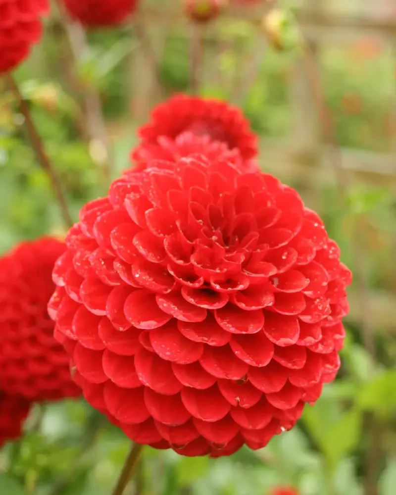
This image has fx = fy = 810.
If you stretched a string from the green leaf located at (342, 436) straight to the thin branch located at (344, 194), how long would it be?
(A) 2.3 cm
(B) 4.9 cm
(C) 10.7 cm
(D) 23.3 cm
C
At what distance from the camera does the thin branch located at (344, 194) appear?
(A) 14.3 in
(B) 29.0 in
A
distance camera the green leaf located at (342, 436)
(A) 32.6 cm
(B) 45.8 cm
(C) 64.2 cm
A
